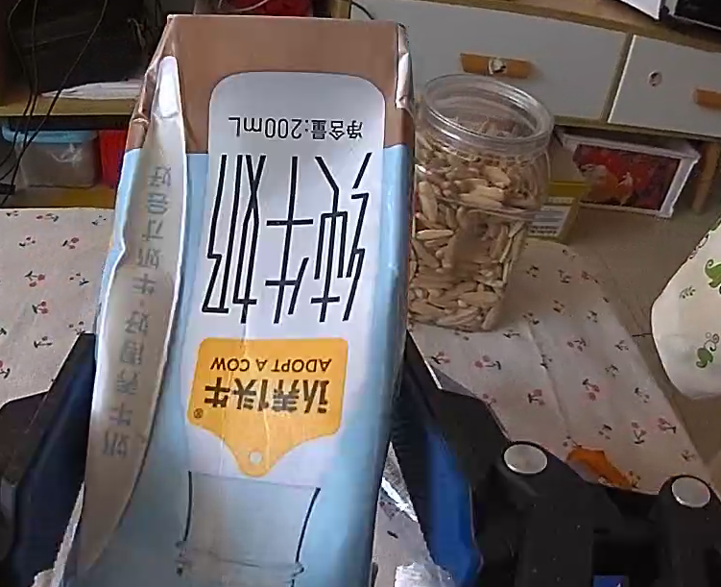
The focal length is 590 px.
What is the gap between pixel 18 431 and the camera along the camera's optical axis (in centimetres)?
7.7

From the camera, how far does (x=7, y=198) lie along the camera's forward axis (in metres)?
0.850

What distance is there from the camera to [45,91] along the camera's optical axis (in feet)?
2.579

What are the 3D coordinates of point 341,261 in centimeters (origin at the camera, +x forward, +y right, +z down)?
(9.7, -0.3, -0.5)

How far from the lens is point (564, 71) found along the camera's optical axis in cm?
87.9

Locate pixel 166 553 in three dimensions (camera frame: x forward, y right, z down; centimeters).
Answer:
(8.3, -2.8, 4.2)

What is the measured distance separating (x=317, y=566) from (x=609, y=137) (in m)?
1.118

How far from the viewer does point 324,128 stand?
0.336 feet

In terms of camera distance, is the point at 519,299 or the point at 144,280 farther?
the point at 519,299

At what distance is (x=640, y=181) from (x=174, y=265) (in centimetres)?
119.7

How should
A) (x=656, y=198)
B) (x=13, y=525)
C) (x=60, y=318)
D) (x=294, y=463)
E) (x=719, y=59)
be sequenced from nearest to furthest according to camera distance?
(x=13, y=525), (x=294, y=463), (x=60, y=318), (x=719, y=59), (x=656, y=198)

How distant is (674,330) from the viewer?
219 mm

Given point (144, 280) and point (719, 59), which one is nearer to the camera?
point (144, 280)

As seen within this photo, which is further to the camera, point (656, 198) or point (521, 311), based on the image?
point (656, 198)

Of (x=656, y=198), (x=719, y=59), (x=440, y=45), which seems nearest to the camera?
(x=440, y=45)

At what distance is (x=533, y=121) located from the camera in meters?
0.340

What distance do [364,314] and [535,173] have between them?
0.286 metres

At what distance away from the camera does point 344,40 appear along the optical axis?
106 millimetres

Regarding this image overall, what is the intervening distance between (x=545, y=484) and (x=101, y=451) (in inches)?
2.70

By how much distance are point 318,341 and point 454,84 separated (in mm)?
306

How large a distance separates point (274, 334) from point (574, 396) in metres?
0.337

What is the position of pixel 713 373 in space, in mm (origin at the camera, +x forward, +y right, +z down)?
(195, 135, 35)

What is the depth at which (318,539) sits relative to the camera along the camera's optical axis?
0.276ft
